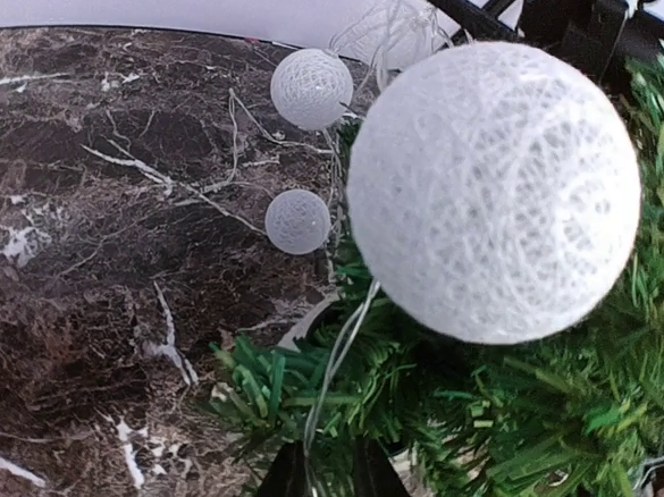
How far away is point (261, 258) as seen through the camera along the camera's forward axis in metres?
0.296

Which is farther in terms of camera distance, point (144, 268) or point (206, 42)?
point (206, 42)

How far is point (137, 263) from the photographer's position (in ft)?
0.767

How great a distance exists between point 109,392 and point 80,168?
15.9cm

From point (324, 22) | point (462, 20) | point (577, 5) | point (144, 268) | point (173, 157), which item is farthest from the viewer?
point (324, 22)

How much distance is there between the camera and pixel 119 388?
190 millimetres

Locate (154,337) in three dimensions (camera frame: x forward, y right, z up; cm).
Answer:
(21.7, -10.8, -5.5)

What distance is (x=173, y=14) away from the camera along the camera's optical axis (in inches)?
15.06

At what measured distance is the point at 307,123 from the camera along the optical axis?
22.0 centimetres

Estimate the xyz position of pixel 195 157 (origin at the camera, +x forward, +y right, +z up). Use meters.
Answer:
(0.305, -0.113, 0.076)

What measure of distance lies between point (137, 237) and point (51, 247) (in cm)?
6.1

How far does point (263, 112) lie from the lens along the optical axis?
38.5 centimetres

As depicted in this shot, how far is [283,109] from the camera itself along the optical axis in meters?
0.216

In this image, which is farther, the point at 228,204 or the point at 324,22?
the point at 324,22

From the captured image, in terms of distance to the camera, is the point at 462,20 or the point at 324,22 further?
the point at 324,22

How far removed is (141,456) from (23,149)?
0.735 feet

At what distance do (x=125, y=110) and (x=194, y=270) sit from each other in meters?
0.156

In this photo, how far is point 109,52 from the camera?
0.300 metres

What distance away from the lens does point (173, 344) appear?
0.222 meters

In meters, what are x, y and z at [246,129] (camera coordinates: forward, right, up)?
(0.357, -0.081, 0.114)

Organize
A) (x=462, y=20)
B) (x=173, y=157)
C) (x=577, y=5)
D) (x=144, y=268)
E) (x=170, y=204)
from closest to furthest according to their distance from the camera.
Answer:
(x=577, y=5) < (x=462, y=20) < (x=144, y=268) < (x=170, y=204) < (x=173, y=157)

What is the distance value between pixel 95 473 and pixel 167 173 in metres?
0.218

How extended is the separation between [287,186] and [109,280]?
18.4 centimetres
